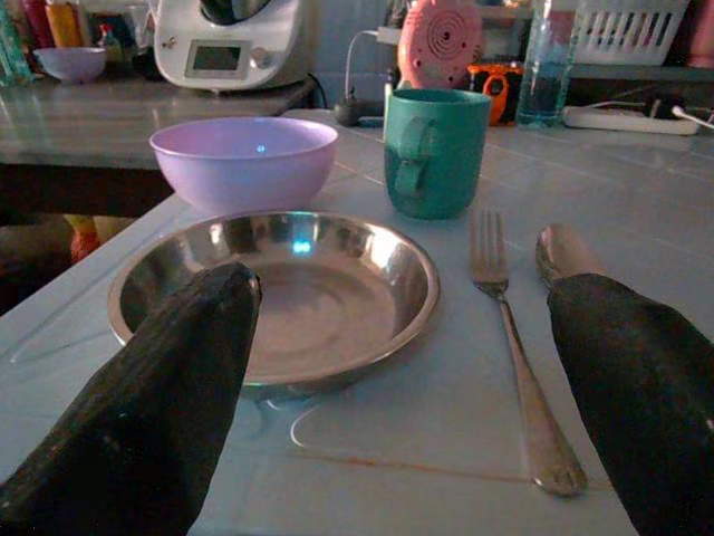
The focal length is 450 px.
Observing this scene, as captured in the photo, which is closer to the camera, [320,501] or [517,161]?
[320,501]

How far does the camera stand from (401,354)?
22.1 cm

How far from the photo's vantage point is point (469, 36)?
70.6 cm

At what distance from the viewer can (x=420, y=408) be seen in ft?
0.633

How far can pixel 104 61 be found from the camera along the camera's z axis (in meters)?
1.012

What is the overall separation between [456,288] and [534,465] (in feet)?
0.400

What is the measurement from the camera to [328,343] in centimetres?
22.7

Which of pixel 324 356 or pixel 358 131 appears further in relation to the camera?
pixel 358 131

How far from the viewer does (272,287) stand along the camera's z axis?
0.267 metres

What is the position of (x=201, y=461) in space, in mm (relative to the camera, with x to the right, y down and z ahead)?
(-24, 31, 70)

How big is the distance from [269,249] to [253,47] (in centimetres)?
70.0

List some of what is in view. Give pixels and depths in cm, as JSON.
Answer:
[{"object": "fork", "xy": [512, 336], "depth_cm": 23.4}, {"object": "teal mug", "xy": [435, 151], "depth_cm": 32.2}, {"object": "spoon", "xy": [563, 251], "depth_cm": 29.1}, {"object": "steel plate", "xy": [280, 295], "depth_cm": 26.2}, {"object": "lilac bowl", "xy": [243, 162], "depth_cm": 29.2}]

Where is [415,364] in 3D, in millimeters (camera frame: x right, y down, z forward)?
(28, 47, 216)

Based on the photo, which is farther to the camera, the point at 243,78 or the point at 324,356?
the point at 243,78

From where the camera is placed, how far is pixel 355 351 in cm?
22.0

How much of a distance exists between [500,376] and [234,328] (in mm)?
158

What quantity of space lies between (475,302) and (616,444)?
7.47 inches

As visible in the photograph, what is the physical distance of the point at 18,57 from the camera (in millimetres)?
929
